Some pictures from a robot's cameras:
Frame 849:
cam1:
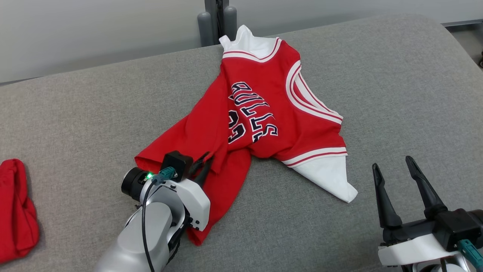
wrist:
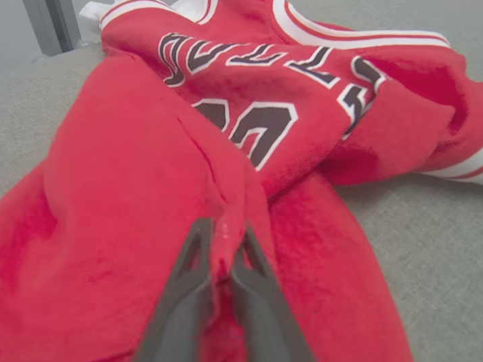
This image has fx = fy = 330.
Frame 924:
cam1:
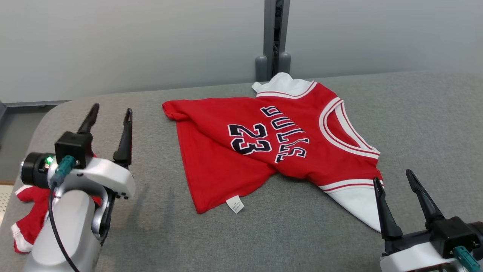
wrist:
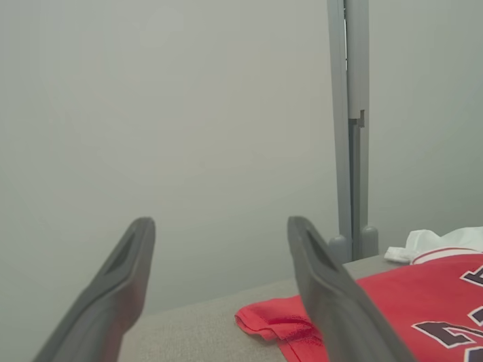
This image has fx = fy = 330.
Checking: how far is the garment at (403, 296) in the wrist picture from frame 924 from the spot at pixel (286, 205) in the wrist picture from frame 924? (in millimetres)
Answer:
381 millimeters.
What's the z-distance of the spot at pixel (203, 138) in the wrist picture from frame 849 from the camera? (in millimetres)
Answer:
139 millimeters.
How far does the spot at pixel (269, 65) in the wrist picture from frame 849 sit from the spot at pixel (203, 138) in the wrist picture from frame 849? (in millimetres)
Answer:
48 millimeters.
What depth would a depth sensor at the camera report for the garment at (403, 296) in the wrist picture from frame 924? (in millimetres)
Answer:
333 millimeters.
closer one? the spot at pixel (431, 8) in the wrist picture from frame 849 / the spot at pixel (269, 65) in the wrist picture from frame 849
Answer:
The spot at pixel (269, 65) in the wrist picture from frame 849.
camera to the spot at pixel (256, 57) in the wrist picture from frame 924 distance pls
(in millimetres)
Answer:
601 millimeters.
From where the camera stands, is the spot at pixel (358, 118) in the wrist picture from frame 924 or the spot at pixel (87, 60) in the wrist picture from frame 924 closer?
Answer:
The spot at pixel (87, 60) in the wrist picture from frame 924.
